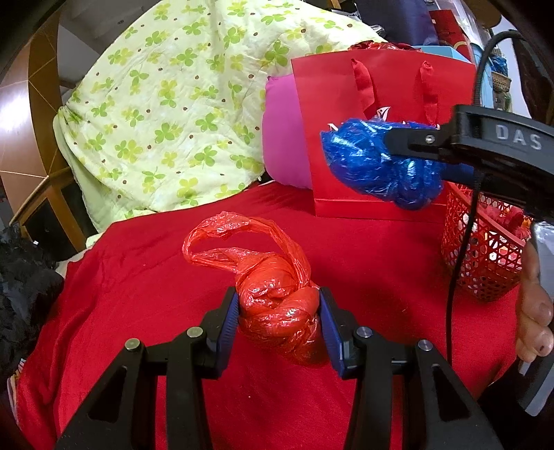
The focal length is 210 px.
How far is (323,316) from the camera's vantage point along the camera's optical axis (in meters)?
0.098

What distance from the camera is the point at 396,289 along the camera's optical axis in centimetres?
26.1

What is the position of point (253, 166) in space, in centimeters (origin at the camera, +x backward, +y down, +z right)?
(-85.7, -29.7, -9.6)

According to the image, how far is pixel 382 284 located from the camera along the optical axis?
276mm

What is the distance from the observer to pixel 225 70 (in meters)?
0.664

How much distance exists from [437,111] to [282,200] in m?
0.438

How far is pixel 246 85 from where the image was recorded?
2.122 ft

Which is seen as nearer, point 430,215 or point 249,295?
point 249,295

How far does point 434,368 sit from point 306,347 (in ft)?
0.211

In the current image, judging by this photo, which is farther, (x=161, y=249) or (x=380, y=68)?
(x=161, y=249)

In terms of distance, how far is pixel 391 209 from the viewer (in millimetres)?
373

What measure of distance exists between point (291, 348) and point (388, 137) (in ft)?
0.451

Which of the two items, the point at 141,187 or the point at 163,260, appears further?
the point at 141,187

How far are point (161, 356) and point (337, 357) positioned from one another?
6.6cm

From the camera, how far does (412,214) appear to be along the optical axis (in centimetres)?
35.9

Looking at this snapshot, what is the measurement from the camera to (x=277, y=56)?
0.522 meters

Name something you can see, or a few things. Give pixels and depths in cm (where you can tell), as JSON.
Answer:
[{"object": "knotted red plastic bag", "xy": [277, 312], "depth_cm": 9.9}, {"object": "red cloth", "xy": [139, 277], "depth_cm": 45.2}, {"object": "green clover quilt", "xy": [166, 111], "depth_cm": 74.0}, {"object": "blue bag", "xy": [377, 166], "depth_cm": 12.0}, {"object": "basket", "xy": [485, 256]}, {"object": "pink cushion", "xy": [280, 138], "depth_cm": 55.4}]

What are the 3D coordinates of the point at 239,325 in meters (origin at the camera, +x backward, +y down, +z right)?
(-0.106, 0.047, -0.019)
